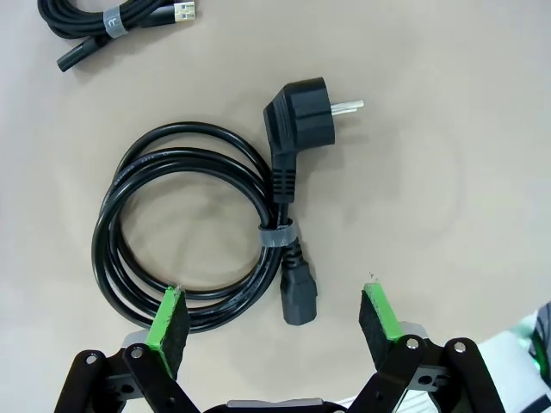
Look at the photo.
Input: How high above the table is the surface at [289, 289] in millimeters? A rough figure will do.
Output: 19 mm
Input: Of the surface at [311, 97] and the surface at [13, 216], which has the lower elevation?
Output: the surface at [13, 216]
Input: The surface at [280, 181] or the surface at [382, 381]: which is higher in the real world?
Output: the surface at [382, 381]
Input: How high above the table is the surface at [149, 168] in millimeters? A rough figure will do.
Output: 19 mm
